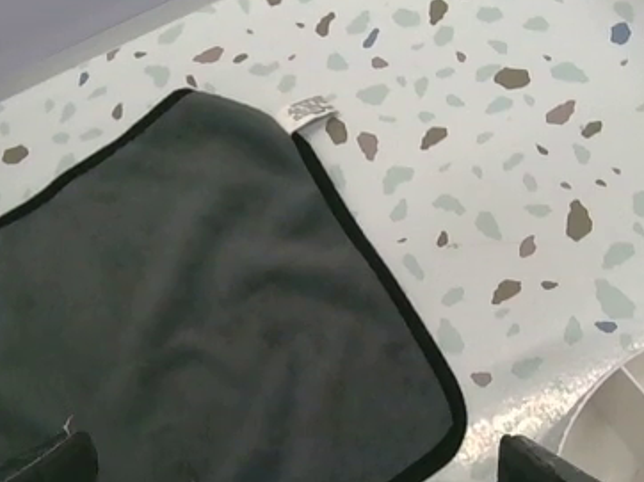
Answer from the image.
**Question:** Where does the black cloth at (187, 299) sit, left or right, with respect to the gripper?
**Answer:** left

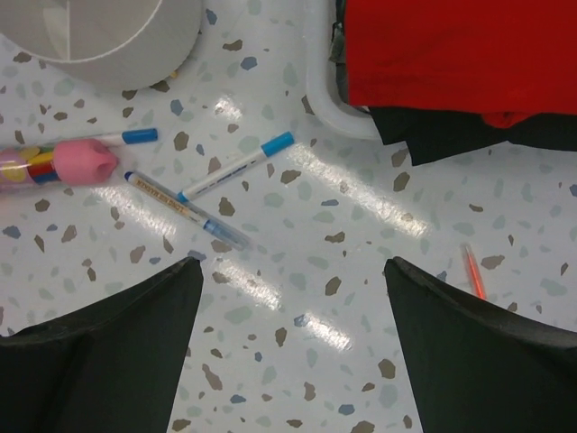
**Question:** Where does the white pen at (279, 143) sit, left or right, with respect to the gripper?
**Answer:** left

